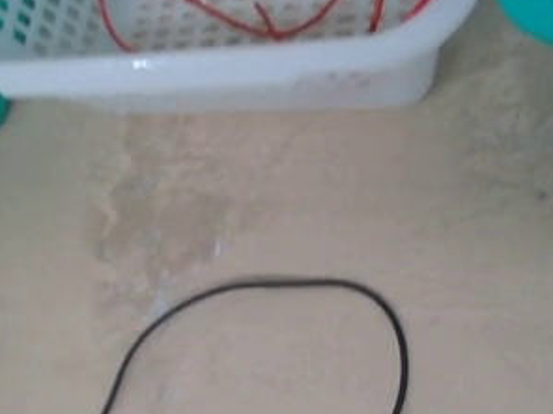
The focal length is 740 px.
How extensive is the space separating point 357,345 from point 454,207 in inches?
3.07

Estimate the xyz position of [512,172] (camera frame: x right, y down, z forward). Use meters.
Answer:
(0.107, -0.015, 0.340)

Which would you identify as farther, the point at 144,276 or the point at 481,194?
the point at 144,276

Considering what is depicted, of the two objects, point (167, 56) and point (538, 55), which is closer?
point (167, 56)

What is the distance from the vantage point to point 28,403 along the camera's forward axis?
389 millimetres

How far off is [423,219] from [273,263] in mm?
76

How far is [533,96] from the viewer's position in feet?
1.148

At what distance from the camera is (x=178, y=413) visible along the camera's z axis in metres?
0.355

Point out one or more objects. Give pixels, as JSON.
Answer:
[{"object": "loose black cable", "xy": [404, 375]}]

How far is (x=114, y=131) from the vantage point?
43.5 cm

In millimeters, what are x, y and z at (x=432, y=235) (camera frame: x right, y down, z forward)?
(72, 14, 342)

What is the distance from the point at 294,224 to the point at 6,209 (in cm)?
18.8

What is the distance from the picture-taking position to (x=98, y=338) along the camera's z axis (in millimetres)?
388

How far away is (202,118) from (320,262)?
11.3 cm

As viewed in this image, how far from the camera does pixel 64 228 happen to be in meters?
0.423

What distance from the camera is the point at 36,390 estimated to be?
390mm

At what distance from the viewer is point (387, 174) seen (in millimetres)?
362

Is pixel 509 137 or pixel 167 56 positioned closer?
pixel 167 56
